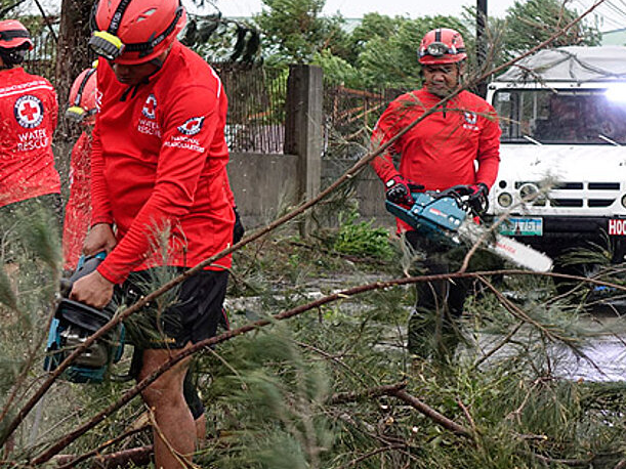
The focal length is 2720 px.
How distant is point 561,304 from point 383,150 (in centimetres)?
143

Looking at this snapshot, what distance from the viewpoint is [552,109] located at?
975 inches

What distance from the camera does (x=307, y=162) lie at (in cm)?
3213

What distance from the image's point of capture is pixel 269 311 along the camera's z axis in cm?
882

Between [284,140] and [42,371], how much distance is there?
981 inches

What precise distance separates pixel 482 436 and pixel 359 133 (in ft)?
3.88

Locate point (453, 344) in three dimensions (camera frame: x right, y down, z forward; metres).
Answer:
(0.51, 0.40, 9.82)

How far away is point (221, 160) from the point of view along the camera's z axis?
8847 mm

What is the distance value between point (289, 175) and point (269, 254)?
21.5m

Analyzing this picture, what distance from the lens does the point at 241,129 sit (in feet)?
103

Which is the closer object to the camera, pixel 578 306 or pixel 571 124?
pixel 578 306

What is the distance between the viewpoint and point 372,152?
7.63m

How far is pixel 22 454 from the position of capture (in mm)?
6671

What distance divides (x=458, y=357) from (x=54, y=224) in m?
3.19

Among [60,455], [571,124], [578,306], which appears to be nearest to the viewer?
[60,455]

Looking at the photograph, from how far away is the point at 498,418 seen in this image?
9.03 meters

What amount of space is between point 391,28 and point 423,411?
215ft

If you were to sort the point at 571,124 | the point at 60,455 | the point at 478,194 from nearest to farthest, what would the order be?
the point at 60,455
the point at 478,194
the point at 571,124

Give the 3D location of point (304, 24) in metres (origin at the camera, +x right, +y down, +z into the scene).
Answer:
(-0.19, -5.00, 64.55)

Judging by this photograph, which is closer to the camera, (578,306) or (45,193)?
(578,306)

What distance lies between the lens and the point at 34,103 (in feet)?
52.1

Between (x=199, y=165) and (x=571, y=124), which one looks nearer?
(x=199, y=165)

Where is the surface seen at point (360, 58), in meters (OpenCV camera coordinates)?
(1.13, -4.21, 65.10)
